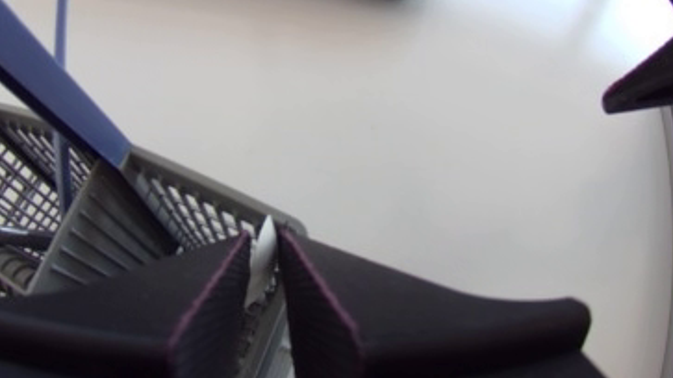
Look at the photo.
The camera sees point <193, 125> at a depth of 266 millimeters.
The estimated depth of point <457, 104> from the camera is 290 millimeters.
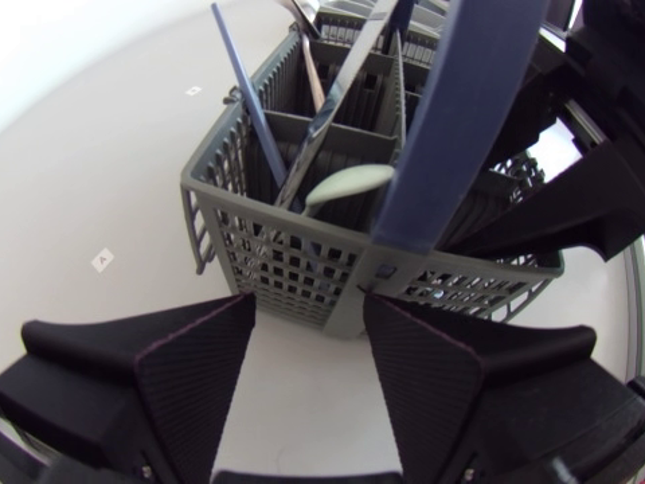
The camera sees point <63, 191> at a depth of 215 millimeters.
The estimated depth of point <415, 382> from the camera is 64 millimeters.
